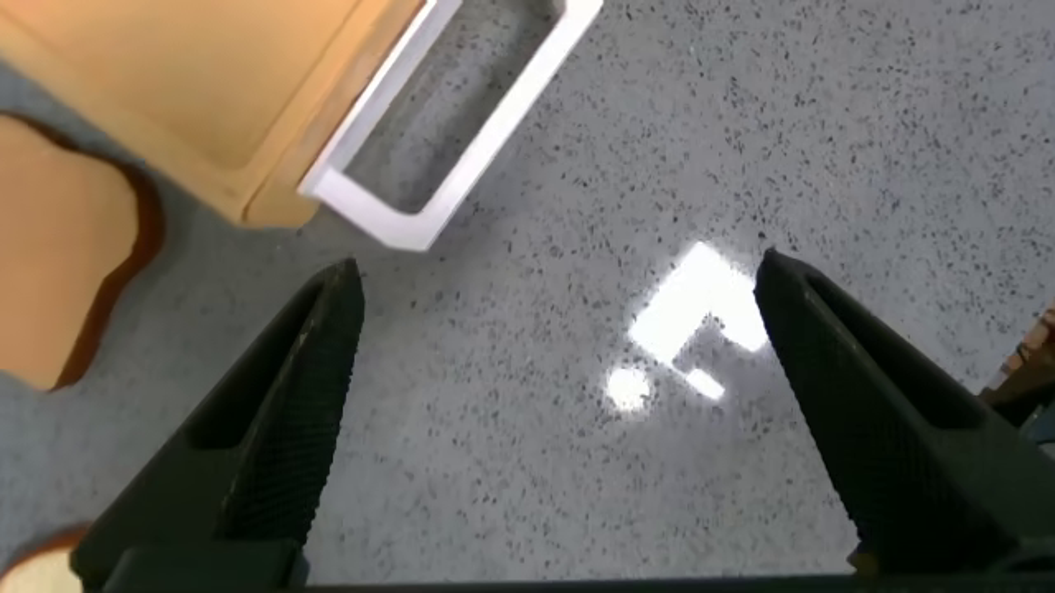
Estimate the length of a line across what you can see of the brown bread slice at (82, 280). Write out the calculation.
True size ≈ 11.2 cm
Endpoints: (82, 152), (82, 376)
Apparent size = 376 - 152 = 224 px
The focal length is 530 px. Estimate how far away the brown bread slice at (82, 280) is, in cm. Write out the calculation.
Distance from the camera = focal length * true size / apparent size = 530 * 11.2 / 224 = 26.5 cm
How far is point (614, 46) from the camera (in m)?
0.268
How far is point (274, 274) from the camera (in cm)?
27.3
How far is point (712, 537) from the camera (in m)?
0.298
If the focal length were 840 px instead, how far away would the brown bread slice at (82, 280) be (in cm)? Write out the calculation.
Distance from the camera = focal length * true size / apparent size = 840 * 11.2 / 224 = 42.0 cm
